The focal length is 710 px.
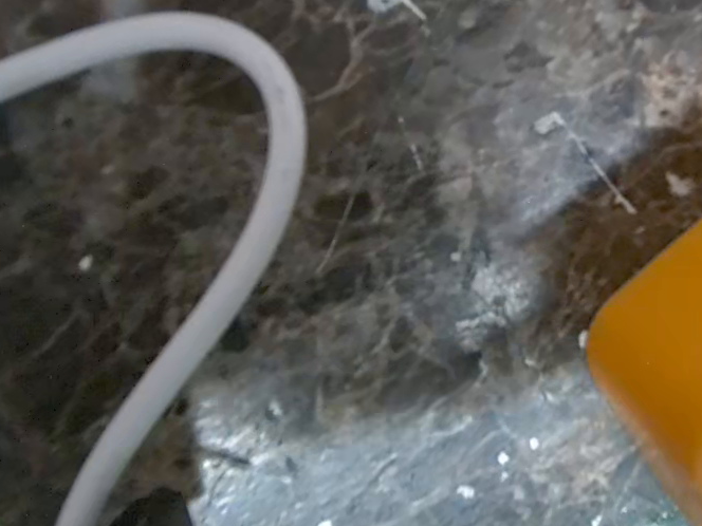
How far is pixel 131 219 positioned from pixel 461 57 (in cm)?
4.9

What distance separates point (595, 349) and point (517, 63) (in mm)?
47

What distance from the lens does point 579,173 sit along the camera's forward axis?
0.109 metres

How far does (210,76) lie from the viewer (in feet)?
0.315

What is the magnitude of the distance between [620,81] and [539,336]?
4.1 cm

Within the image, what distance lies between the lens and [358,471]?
0.396 feet

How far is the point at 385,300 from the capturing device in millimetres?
111

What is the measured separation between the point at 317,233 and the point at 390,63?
0.025 metres

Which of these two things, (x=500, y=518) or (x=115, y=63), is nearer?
(x=115, y=63)

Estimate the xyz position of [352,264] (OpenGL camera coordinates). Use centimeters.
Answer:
(0.1, 0.0, -10.8)

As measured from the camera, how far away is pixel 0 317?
10.3 centimetres

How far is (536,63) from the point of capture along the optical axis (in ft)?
0.334

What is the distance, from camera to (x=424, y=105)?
0.101 m

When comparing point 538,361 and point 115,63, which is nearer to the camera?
point 115,63

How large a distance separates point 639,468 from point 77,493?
0.092m

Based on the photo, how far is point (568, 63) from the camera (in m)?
0.102

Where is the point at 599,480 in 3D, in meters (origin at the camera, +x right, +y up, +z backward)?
(0.046, -0.036, -0.130)

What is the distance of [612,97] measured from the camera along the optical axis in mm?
105

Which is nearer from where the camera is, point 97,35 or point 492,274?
point 97,35

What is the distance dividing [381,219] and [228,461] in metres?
0.040

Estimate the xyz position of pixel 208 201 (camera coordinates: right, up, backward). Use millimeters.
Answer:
(-19, 9, -102)
